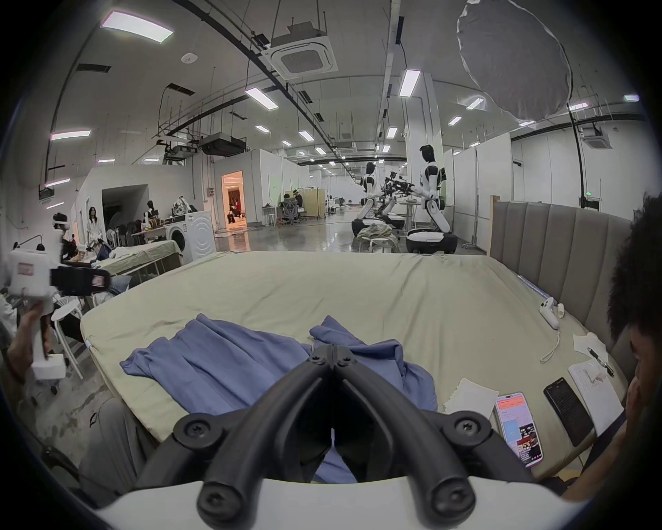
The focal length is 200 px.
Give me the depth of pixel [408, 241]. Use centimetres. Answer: 254.1 cm
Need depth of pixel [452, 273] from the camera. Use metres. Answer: 0.758 m
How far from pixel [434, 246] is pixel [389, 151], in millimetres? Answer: 7086 mm
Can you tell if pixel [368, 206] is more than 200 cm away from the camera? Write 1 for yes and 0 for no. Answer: 1
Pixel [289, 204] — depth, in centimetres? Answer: 710.2 cm
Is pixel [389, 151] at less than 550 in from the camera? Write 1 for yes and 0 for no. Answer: 1
